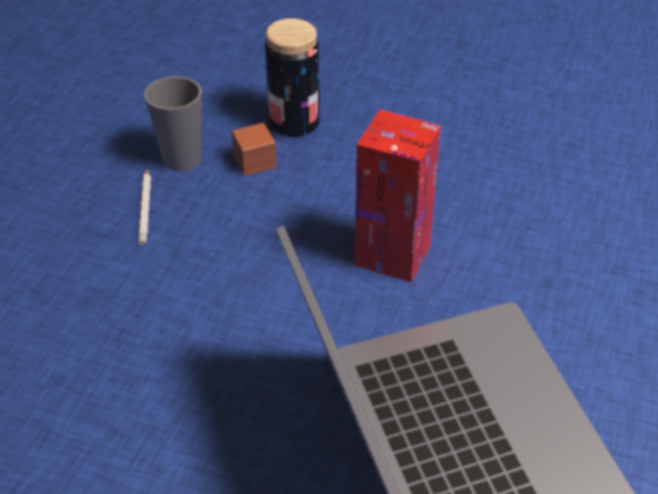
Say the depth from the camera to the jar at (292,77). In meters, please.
In camera coordinates, the jar at (292,77) has a depth of 1.26m.
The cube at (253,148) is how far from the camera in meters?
The camera sees the cube at (253,148) at a depth of 1.26m.
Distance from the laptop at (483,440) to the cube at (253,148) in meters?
Between the cube at (253,148) and the laptop at (483,440), the distance is 0.49m.
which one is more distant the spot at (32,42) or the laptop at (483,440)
When the spot at (32,42) and the laptop at (483,440) are compared by camera distance, the farther is the spot at (32,42).
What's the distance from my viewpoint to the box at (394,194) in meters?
Judging by eye, the box at (394,194) is 1.07m from the camera.
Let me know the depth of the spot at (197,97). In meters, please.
The distance from the camera to the spot at (197,97) is 1.23m.
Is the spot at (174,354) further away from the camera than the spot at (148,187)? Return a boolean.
False
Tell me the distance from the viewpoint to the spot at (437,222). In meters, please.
The distance from the camera to the spot at (437,222) comes out to 1.22m.
